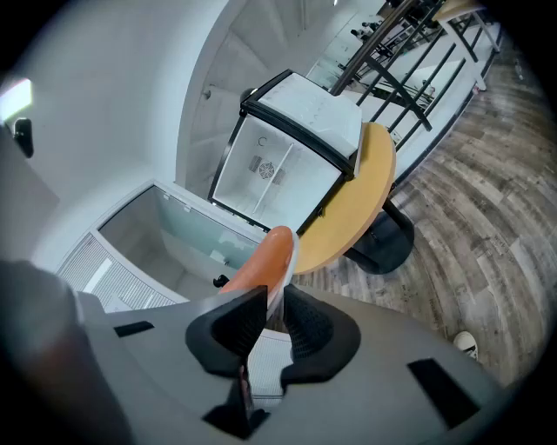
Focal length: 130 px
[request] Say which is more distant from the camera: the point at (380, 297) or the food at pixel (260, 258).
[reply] The point at (380, 297).
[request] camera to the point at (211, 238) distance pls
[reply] 1797 millimetres.
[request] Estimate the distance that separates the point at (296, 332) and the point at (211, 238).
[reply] 1986 millimetres.
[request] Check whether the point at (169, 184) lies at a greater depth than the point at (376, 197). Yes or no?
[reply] Yes.
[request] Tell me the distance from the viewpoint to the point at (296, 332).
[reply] 84 millimetres.
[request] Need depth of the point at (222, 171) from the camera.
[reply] 502 millimetres.
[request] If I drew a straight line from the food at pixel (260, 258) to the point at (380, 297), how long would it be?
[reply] 1051 millimetres.
